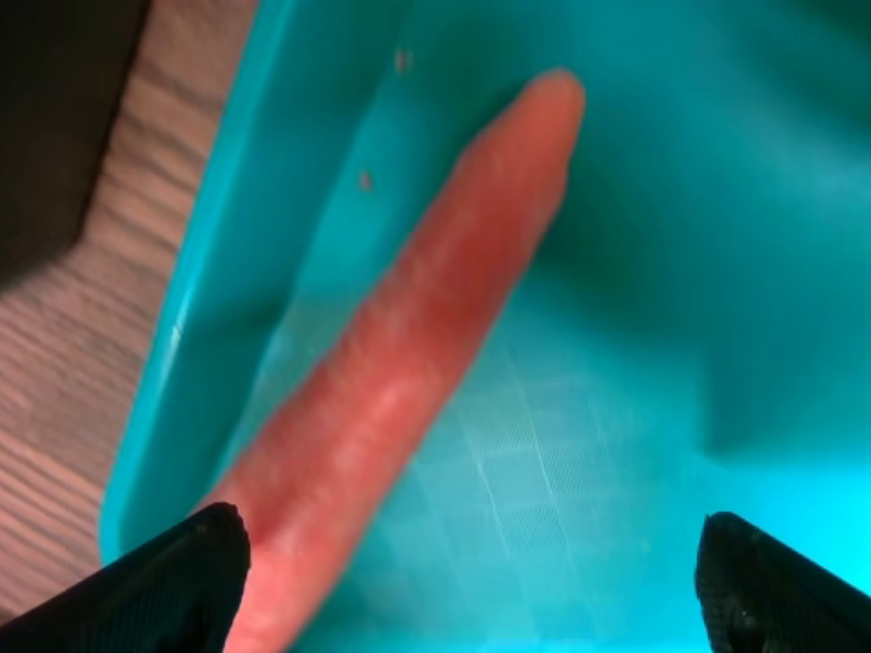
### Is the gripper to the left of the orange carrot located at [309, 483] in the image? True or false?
false

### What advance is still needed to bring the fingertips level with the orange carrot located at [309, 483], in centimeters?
1.8 cm

